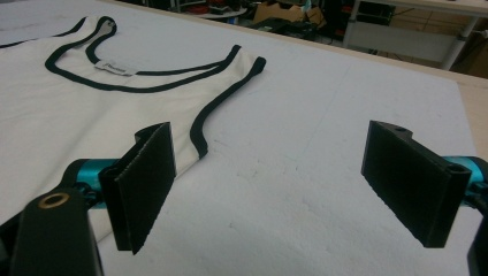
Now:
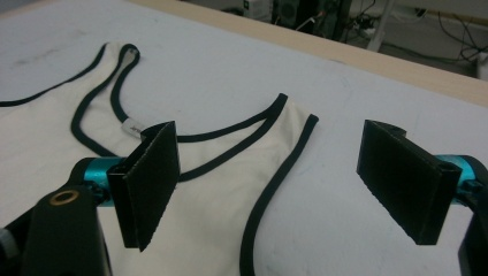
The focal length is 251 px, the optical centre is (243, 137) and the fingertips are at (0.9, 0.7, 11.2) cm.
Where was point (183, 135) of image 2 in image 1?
[150, 70]
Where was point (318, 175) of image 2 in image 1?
[264, 95]
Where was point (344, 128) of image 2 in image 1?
[288, 71]
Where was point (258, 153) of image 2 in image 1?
[214, 80]
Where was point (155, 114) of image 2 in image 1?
[127, 61]
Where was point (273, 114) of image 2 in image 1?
[226, 62]
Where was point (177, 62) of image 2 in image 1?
[150, 35]
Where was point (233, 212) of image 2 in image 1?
[188, 108]
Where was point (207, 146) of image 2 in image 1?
[171, 77]
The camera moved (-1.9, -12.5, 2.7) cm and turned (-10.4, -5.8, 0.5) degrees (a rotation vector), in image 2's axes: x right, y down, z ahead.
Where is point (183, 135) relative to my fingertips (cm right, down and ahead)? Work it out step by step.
In image 1: (150, 70)
Lens distortion: small
Corrected for the turn = (150, 70) rotated by (10.4, 5.8, -0.5) degrees = (172, 22)
Shift in y = 22 - 135 = -113 px
Pixels from centre = 22 - 137 = -115 px
Depth = (focal length · move down - pixels from centre · move ahead) / shift = (251 · (-12.5) - (-115) · 2.7) / (-113) = (-3137.5 - (-310.5)) / (-113) = -2827 / (-113) = 25.0 cm
Right of the camera = (x - centre x) · depth / focal length = (183 - 243) · 25.0 / 251 = -6.0 cm
Down from the camera = (y - centre y) · depth / focal length = (135 - 137) · 25.0 / 251 = -0.2 cm
From the fingertips = (right, down, depth) - fingertips = (-6.0, -0.2, 25.0) - (0.9, 0.7, 11.2) = (-6.9, -0.9, 13.8) cm
Is that point where the fingertips would close? no
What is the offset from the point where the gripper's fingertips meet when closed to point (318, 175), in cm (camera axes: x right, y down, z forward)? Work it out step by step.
In image 1: (264, 95)
Lens distortion: small
Corrected for the turn = (264, 95) rotated by (10.4, 5.8, -0.5) degrees = (291, 45)
Shift in y = 45 - 175 = -130 px
Pixels from centre = 45 - 137 = -92 px
Depth = (focal length · move down - pixels from centre · move ahead) / shift = (251 · (-12.5) - (-92) · 2.7) / (-130) = (-3137.5 - (-248.4)) / (-130) = -2889.1 / (-130) = 22.2 cm
Right of the camera = (x - centre x) · depth / focal length = (318 - 243) · 22.2 / 251 = 6.6 cm
Down from the camera = (y - centre y) · depth / focal length = (175 - 137) · 22.2 / 251 = 3.4 cm
From the fingertips = (right, down, depth) - fingertips = (6.6, 3.4, 22.2) - (0.9, 0.7, 11.2) = (5.7, 2.7, 11.0) cm
Is that point where the fingertips would close? no
